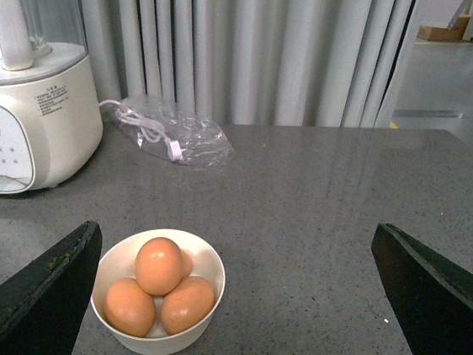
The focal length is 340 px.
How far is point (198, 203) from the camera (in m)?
0.462
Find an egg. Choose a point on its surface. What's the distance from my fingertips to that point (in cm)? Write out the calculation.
Where the fingertips would meet: at (230, 232), depth ~ 10.0 cm
Egg: at (191, 300), depth ~ 28.1 cm
Ahead = object depth - fingertip depth = 28.1 - 10.0 = 18.1 cm
Right of the fingertips ~ -1.9 cm
Down from the fingertips ~ 9.8 cm
Total distance = sqrt(ahead**2 + right**2 + down**2) = sqrt(18.1**2 + (-1.9)**2 + 9.8**2) = 20.7 cm
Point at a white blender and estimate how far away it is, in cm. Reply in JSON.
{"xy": [19, 125], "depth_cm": 39.1}
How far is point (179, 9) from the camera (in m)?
0.557
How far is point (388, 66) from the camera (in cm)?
60.8
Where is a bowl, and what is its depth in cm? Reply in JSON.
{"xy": [116, 262], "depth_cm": 32.3}
